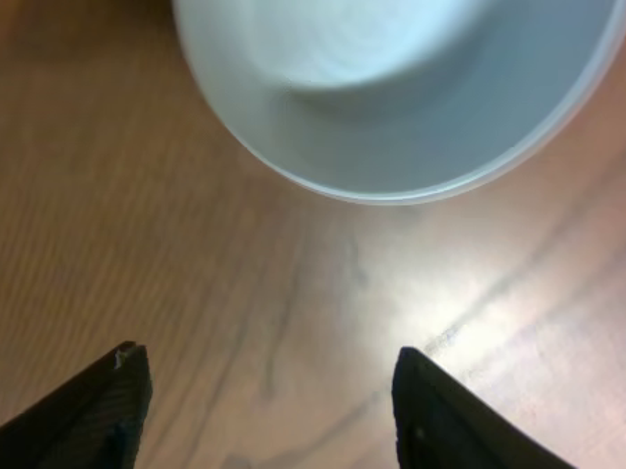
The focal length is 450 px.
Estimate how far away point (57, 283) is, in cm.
21.2
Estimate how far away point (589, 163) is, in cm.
17.5
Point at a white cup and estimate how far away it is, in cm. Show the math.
Location: (390, 79)
Endpoints: (200, 86), (594, 86)
Size in the image = 594 − 200 = 394 px
Actual size ≈ 14.7 cm
Depth = focal length × actual size / size in the image = 450 × 14.7 / 394 = 16.8 cm
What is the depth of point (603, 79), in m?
0.165
